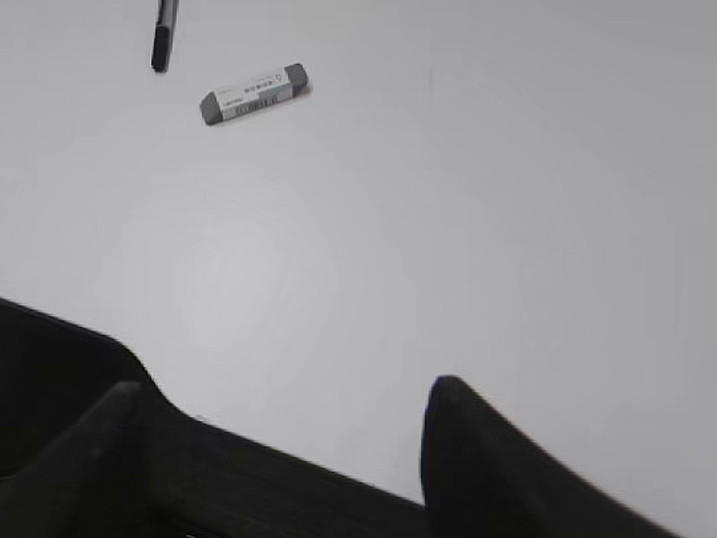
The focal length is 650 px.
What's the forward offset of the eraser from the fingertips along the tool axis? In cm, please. 29.1
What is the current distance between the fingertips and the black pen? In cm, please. 33.8
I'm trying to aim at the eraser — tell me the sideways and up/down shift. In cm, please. 0.6 to the left and 2.5 up
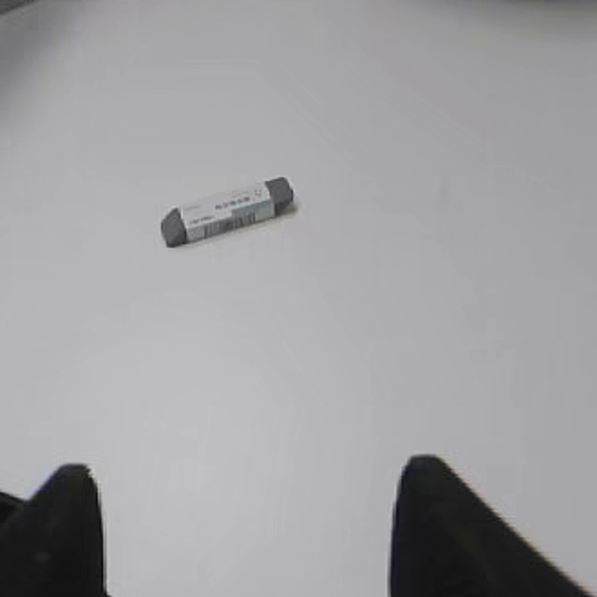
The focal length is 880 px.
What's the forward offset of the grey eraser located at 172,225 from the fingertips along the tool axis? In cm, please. 30.4
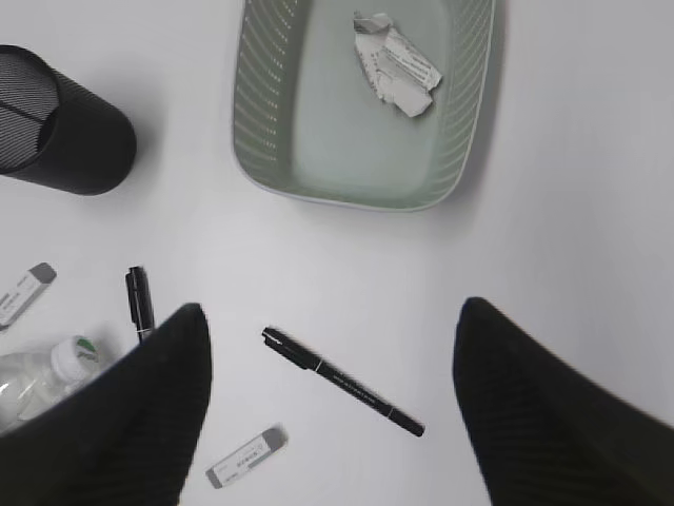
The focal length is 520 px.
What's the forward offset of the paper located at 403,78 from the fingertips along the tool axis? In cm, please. 30.3
